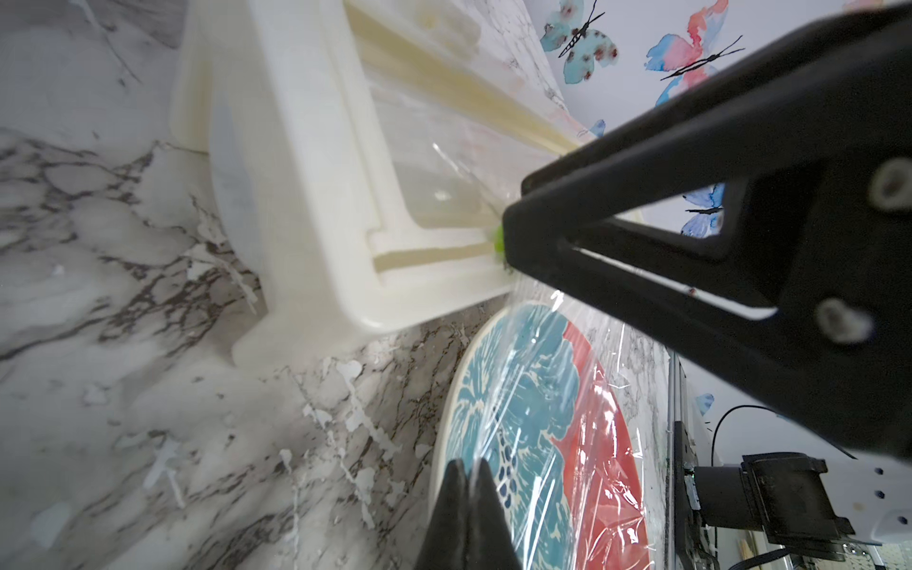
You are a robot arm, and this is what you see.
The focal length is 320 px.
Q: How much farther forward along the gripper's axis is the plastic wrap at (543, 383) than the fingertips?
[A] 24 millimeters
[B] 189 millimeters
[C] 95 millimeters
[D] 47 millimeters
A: C
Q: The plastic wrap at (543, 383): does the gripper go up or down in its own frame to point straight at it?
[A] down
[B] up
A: A
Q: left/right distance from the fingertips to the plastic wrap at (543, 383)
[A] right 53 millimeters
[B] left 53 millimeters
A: A
